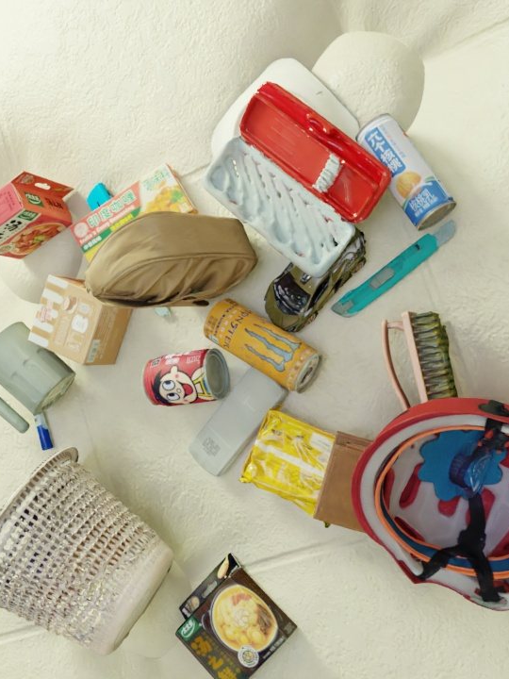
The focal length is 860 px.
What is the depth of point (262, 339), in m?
1.02
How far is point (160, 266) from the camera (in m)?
0.98
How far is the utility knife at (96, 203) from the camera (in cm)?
115.3
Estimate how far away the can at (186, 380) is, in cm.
109.0
